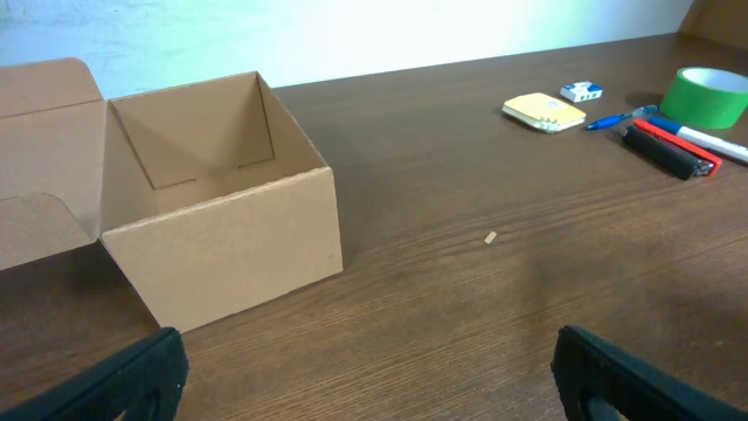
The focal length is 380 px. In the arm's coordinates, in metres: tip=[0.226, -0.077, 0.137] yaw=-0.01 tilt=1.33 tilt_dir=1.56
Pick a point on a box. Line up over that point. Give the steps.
Box: pixel (180, 171)
Going straight down, the gripper lands: below the picture
Gap right in the picture ≈ -0.201 m
Gap up in the picture ≈ 0.272 m
Picture right, in the arm's axes = (cos(yaw), sin(yaw)) = (cos(-0.01), sin(-0.01)) = (1.000, -0.010)
Picture up, in the arm's axes = (-sin(yaw), cos(yaw)) = (0.010, 1.000)
Move = gap right × picture right + gap up × picture up = -0.201 × (1.000, -0.010) + 0.272 × (0.010, 1.000) = (-0.198, 0.274) m
New position = tip + move = (0.226, -0.077) + (-0.198, 0.274) = (0.028, 0.197) m
Distance to move = √((-0.198)² + 0.274²) = 0.338 m
Lined up to begin with (within 0.02 m)? 0.338 ≥ 0.02, so no
